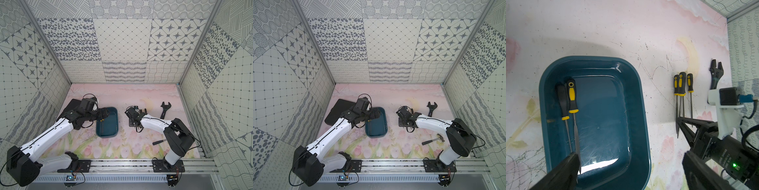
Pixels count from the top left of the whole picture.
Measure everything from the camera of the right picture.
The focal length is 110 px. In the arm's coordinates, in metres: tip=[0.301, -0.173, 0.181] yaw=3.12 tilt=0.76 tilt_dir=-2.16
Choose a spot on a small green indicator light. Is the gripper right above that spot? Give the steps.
Small green indicator light: pixel (734, 165)
Where the gripper would land: (596, 131)
Offset right in the picture ≈ 0.205 m
Offset up in the picture ≈ -0.048 m
Picture right, in the arm's axes = (cos(yaw), sin(yaw)) = (cos(3.12), sin(3.12)) = (-1.000, 0.022)
Picture up, in the arm's axes = (-sin(yaw), cos(yaw)) = (-0.022, -1.000)
Move = offset right × picture right + offset up × picture up = 0.205 × (-1.000, 0.022) + (-0.048) × (-0.022, -1.000) = (-0.204, 0.053) m
Target = tip + move = (0.301, -0.173) + (-0.204, 0.053) = (0.097, -0.120) m
Length of the move = √((-0.204)² + 0.053²) = 0.211 m
Lined up (within 0.02 m)? 0.211 ≥ 0.02, so no
